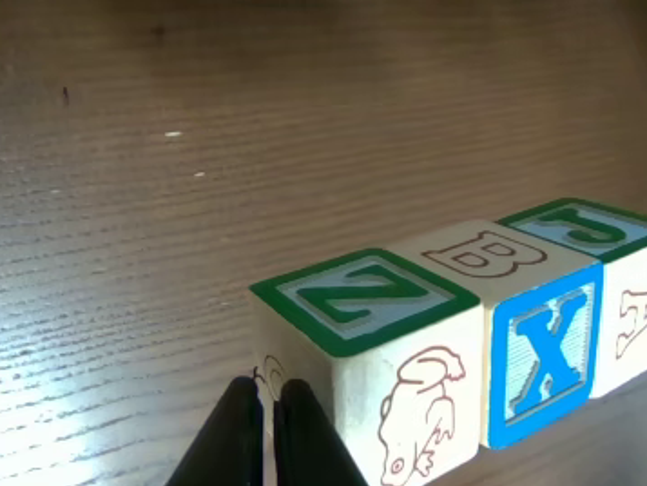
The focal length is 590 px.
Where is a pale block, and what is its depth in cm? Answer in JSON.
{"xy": [533, 281], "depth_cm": 10.1}
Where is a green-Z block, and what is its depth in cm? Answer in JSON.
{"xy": [365, 298], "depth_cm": 10.0}
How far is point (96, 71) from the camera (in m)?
0.192
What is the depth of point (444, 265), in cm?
11.0
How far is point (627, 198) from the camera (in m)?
0.337
